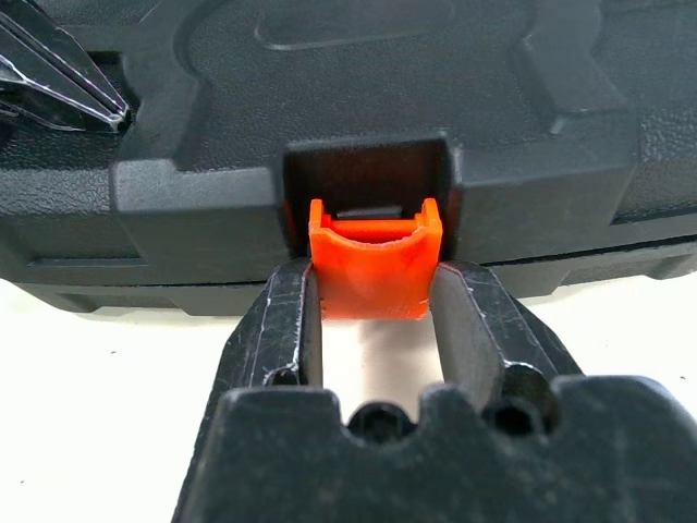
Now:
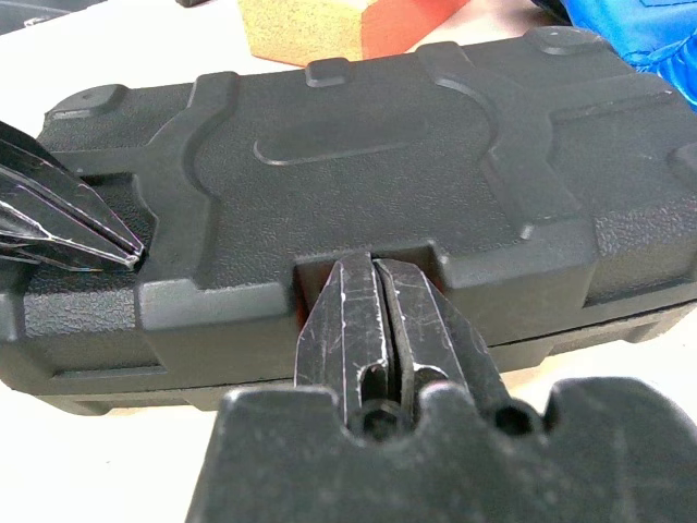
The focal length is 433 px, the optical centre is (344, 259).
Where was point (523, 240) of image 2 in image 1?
[551, 135]
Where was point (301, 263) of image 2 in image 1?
[294, 148]
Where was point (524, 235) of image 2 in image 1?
[553, 130]
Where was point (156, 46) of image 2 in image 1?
out of view
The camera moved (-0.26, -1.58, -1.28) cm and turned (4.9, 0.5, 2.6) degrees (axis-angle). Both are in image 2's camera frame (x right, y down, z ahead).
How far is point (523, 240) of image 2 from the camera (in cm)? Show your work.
Same point in image 1: (551, 135)
Lens distortion: small
Without the rotation = (551, 135) rotated by (-4.9, -0.5, -2.6) degrees = (537, 166)
Shift in y = 166 − 240 = -74 px
Pixels from centre = 166 − 259 = -93 px
Depth = (focal length × move down − pixels from centre × move ahead) ÷ shift = (433 × (-1.58) − (-93) × (-1.28)) ÷ (-74) = (-684.14 − 119.04) ÷ (-74) = -803.18 ÷ (-74) = 10.9 cm
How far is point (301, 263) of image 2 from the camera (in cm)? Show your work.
Same point in image 1: (294, 148)
Lens distortion: small
Without the rotation = (294, 148) rotated by (-4.9, -0.5, -2.6) degrees = (287, 189)
Shift in y = 189 − 263 = -74 px
Pixels from centre = 189 − 259 = -70 px
Depth = (focal length × move down − pixels from centre × move ahead) ÷ shift = (433 × (-1.58) − (-70) × (-1.28)) ÷ (-74) = (-684.14 − 89.6) ÷ (-74) = -773.74 ÷ (-74) = 10.5 cm
